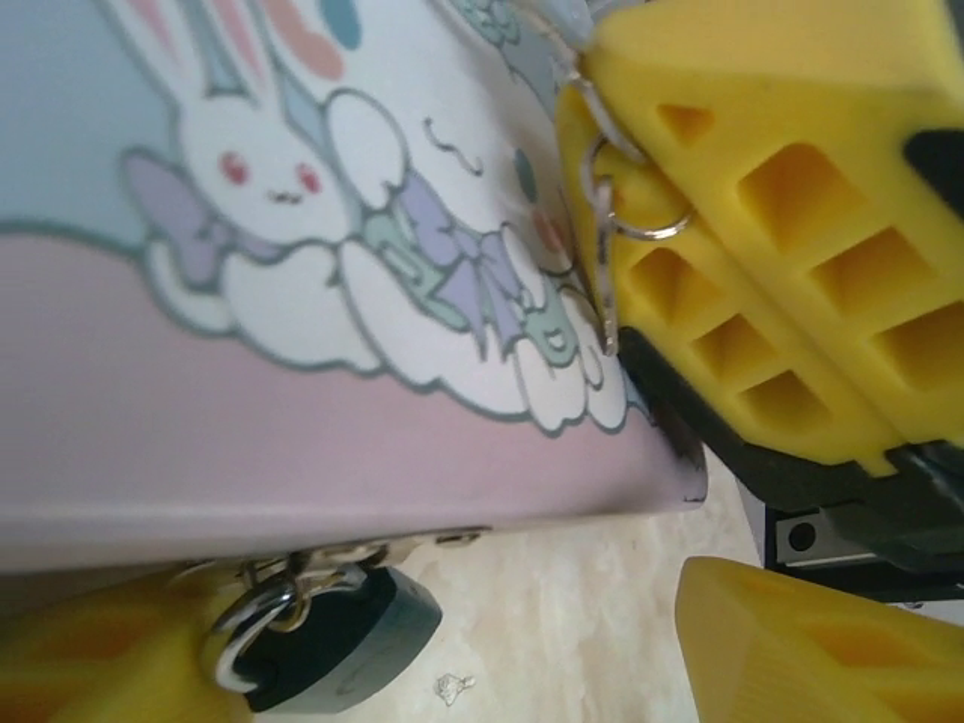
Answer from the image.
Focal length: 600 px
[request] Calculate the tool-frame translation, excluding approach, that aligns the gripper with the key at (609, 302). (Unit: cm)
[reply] right: 1.8 centimeters, up: 4.5 centimeters
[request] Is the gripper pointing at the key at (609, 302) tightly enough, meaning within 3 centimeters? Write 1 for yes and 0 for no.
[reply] 0
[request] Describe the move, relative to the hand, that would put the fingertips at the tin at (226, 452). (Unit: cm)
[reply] left: 1.6 centimeters, up: 5.0 centimeters, back: 3.8 centimeters
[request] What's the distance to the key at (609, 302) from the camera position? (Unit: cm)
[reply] 8.0 centimeters
